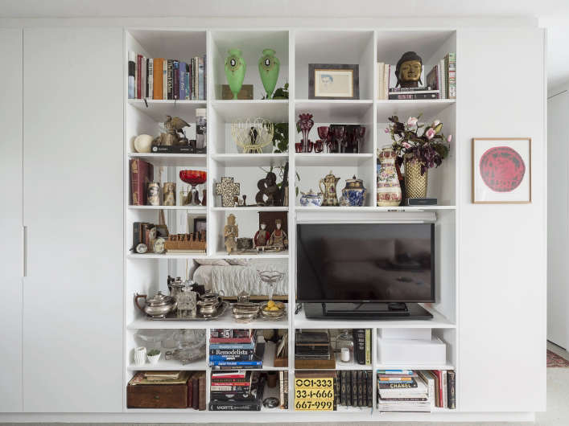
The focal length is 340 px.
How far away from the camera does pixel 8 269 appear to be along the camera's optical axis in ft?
7.12

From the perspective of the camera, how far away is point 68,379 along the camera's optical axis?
2155 mm

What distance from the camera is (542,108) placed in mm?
2164

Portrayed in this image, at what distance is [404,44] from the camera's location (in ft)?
7.68

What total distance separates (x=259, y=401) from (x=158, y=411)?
642 mm

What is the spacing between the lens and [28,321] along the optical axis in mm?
2164

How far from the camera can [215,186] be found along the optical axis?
229 centimetres

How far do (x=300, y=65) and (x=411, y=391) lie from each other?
7.82 ft

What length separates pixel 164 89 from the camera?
2217 millimetres

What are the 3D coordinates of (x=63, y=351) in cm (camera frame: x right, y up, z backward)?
(-141, -88, -216)

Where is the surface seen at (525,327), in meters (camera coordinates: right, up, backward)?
(1.52, -0.72, -2.17)

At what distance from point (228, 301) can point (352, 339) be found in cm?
95

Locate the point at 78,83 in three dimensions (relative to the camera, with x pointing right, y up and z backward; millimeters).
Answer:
(-1312, 823, -2165)

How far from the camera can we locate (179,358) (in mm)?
2279

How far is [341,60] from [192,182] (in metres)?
1.45

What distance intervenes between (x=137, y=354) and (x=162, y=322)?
0.80 feet

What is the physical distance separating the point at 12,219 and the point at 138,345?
1.15m

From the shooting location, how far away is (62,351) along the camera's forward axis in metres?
2.16
